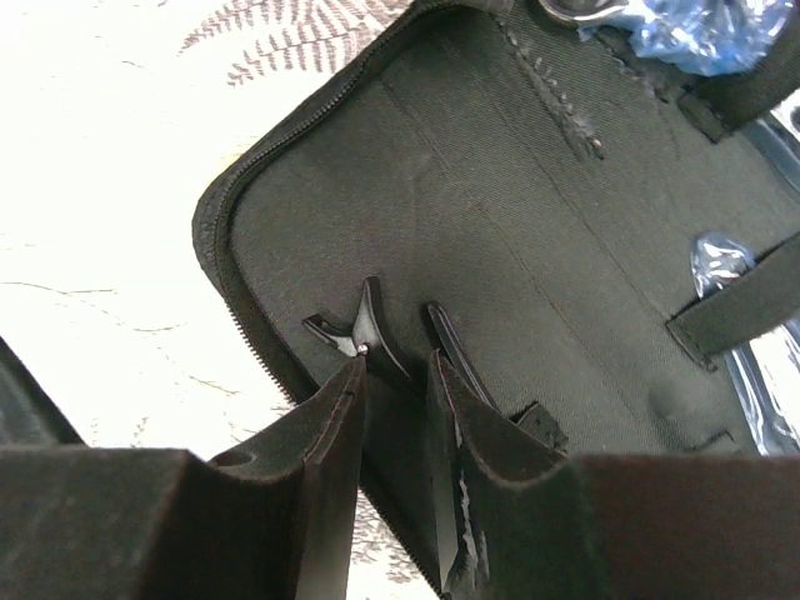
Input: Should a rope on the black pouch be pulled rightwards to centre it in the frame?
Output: no
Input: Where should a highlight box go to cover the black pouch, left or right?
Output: right
